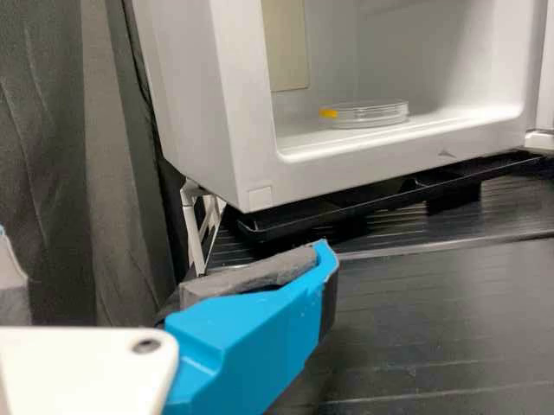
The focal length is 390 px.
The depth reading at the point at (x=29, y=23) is sixty-three centimetres.
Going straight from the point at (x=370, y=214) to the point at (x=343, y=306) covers fifteen centimetres.
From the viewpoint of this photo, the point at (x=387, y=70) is fifty-four centimetres away.
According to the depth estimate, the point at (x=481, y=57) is forty centimetres from the camera.
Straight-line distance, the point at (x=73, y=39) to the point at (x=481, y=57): sixty-two centimetres.
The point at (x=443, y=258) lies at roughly twenty-seven centimetres from the camera.
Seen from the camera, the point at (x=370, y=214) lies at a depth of thirty-six centimetres.
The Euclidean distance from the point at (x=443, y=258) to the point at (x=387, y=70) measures thirty-five centimetres.
